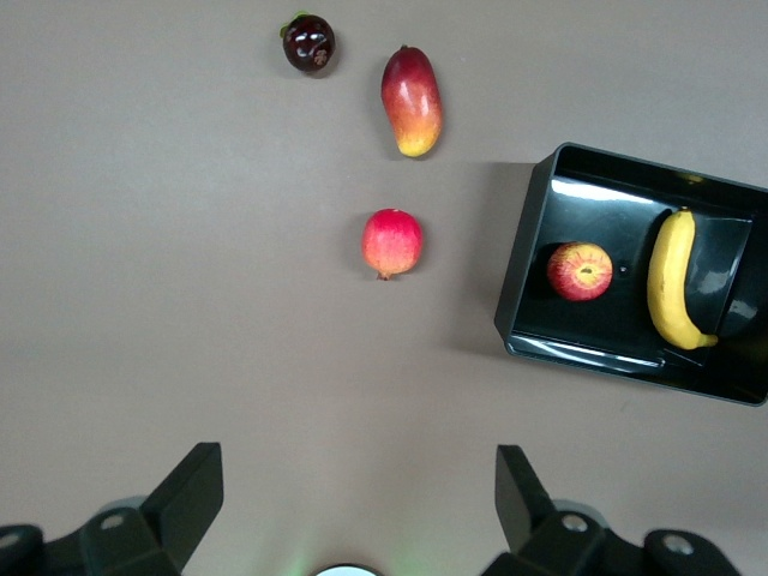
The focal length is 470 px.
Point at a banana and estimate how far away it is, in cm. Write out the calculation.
Position in the image: (670, 257)
Edges: (663, 223), (688, 349)
Span in the image = sqrt((688 - 663)**2 + (349 - 223)**2) = 128 px
Real span ~ 16.7 cm
Distance from the camera = focal length * real span / span in the image = 470 * 16.7 / 128 = 61.3 cm
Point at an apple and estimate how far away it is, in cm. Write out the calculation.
Position in the image: (580, 269)
Edges: (547, 271), (612, 271)
Span in the image = 612 - 547 = 65 px
Real span ~ 7.5 cm
Distance from the camera = focal length * real span / span in the image = 470 * 7.5 / 65 = 54.2 cm
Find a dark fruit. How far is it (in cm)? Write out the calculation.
Position in the image: (307, 36)
Edges: (289, 61), (326, 24)
Span in the image = sqrt((326 - 289)**2 + (61 - 24)**2) = 52 px
Real span ~ 6.0 cm
Distance from the camera = focal length * real span / span in the image = 470 * 6.0 / 52 = 54.2 cm
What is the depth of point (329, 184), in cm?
59.9
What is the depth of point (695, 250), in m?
0.62
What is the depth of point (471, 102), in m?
0.58
